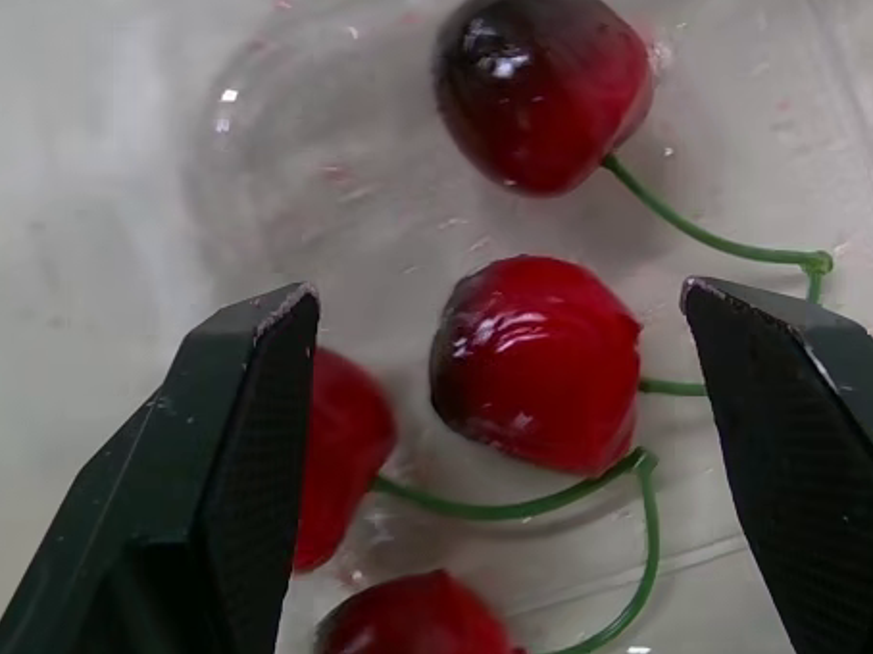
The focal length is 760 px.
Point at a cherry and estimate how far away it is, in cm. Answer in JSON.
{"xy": [537, 364], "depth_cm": 9.6}
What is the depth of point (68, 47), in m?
0.135
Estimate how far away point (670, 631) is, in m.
0.112
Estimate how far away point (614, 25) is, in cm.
11.1
